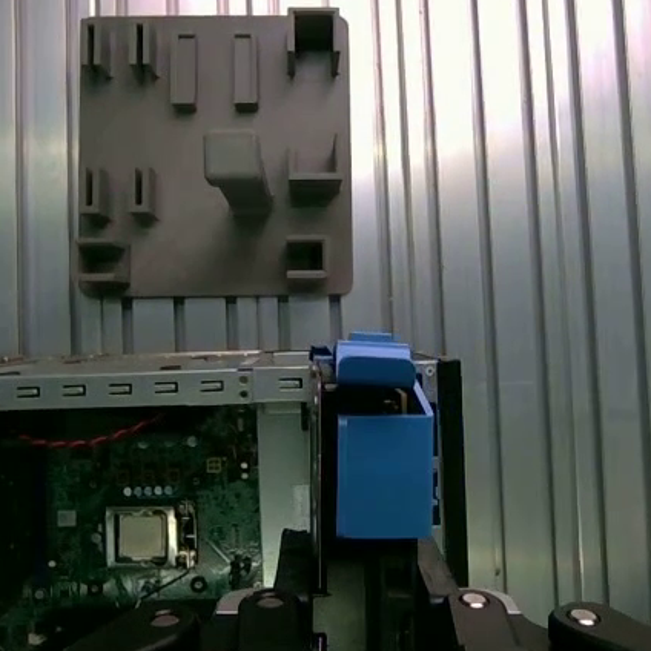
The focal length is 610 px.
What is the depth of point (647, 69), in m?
0.49
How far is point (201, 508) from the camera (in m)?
0.44
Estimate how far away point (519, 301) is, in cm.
47.2
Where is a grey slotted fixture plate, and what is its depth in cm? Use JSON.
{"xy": [165, 201], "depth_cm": 45.8}
